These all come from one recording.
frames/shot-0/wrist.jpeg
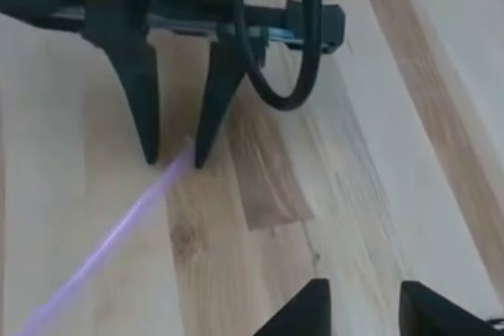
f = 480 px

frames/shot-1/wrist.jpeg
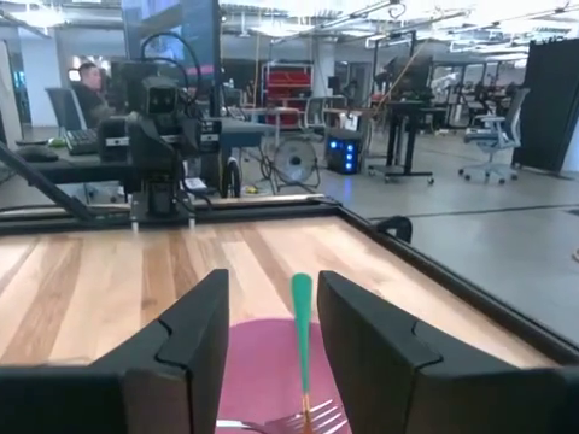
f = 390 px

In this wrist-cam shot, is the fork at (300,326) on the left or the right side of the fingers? right
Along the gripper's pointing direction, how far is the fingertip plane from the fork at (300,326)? about 15.7 centimeters
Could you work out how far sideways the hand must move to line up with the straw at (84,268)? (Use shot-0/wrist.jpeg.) left by 14.2 centimeters
